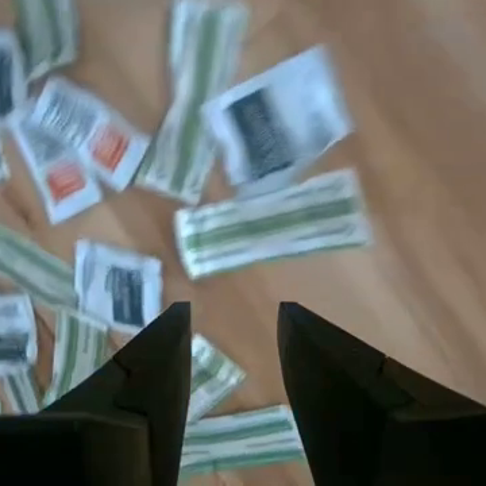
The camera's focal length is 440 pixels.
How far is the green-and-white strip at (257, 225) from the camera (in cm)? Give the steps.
Physical size: about 9.0 cm
Opposite edges: (177, 242), (362, 205)
Size in the image = sqrt((362 - 177)^2 + (242 - 205)^2) = 189 px
Depth = focal length * physical size / size in the image = 440 * 9.0 / 189 = 21.0 cm
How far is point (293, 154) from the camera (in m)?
0.191
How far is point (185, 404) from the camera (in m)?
0.091
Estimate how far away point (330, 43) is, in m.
0.175
